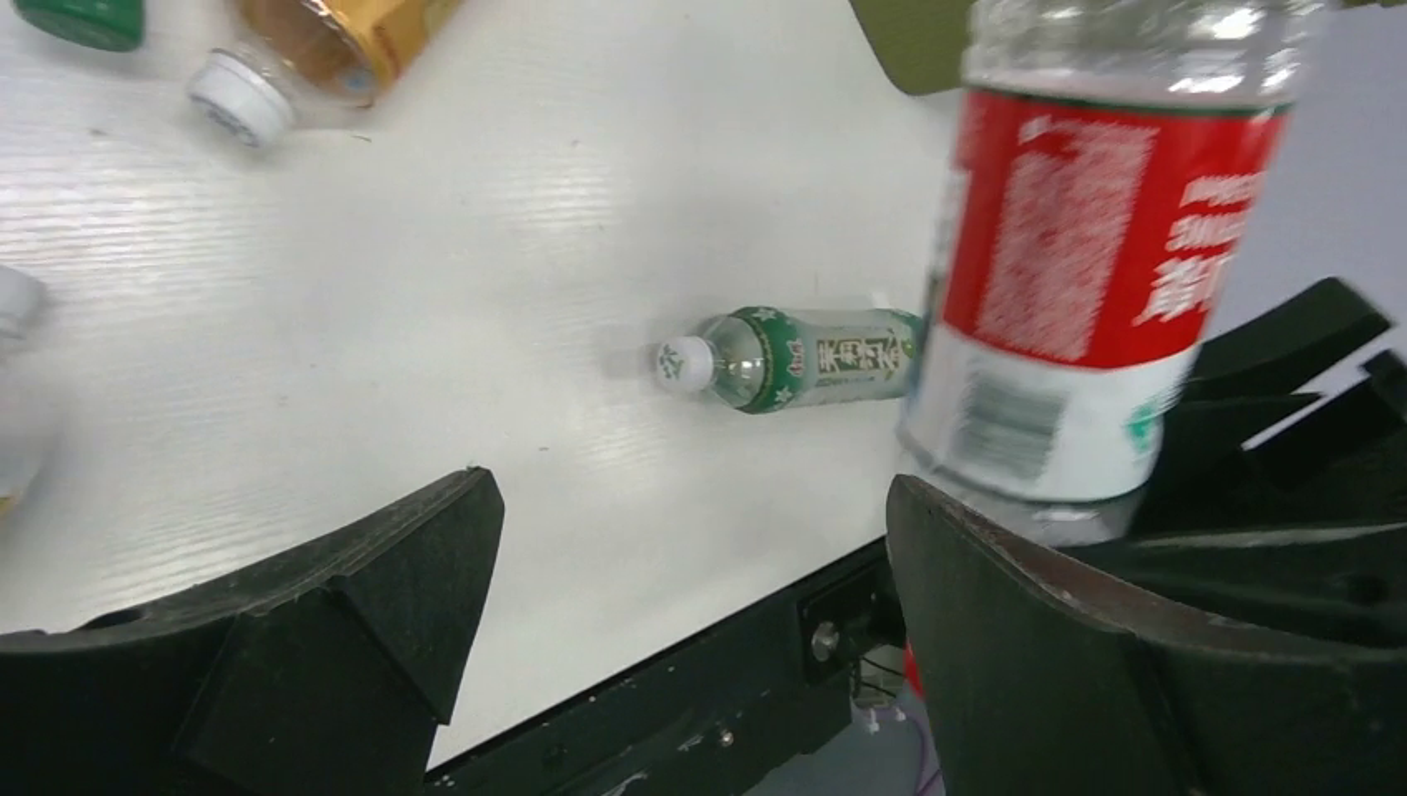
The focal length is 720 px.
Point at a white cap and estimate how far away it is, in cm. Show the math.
Pixel: (241, 100)
Opposite edges: (224, 126), (261, 77)
Size in the image = √((261 − 224)² + (126 − 77)²) = 61 px
Real size ≈ 2.2 cm
Distance from the camera = focal length × real size ÷ size in the image = 720 × 2.2 ÷ 61 = 26.0 cm
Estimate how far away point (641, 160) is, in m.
0.412
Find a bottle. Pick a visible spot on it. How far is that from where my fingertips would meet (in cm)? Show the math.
Where the fingertips would meet: at (690, 486), depth ≈ 14.9 cm
Bottle: at (774, 357), depth ≈ 40.8 cm
Ahead = object depth − fingertip depth = 40.8 − 14.9 = 25.9 cm
Right of the fingertips ≈ 3.9 cm
Down from the fingertips ≈ -4.4 cm
Total distance = √(ahead² + right² + down²) = √(25.9² + 3.9² + (-4.4)²) = 26.6 cm
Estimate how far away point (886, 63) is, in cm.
54.6
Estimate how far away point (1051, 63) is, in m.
0.138
